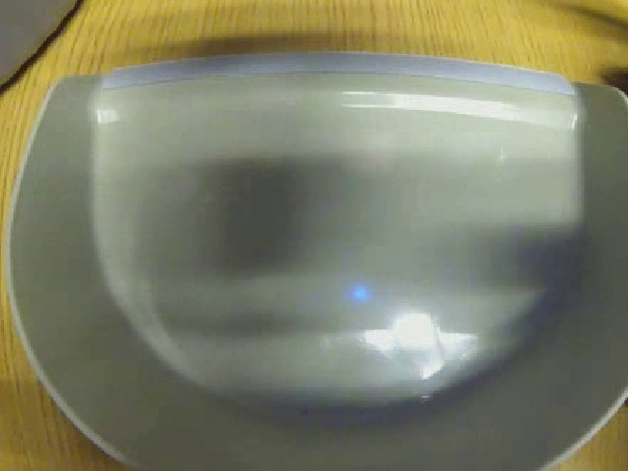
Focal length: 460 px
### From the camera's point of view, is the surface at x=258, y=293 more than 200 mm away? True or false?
False

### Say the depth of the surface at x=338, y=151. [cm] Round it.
I'd estimate 15 cm.

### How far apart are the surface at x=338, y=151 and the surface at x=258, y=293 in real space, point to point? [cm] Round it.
I get 6 cm.

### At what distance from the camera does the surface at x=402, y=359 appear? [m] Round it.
0.14 m or so.

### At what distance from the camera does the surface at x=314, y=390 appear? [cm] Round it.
Maybe 13 cm.

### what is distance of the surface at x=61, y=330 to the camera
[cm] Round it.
Maybe 12 cm.

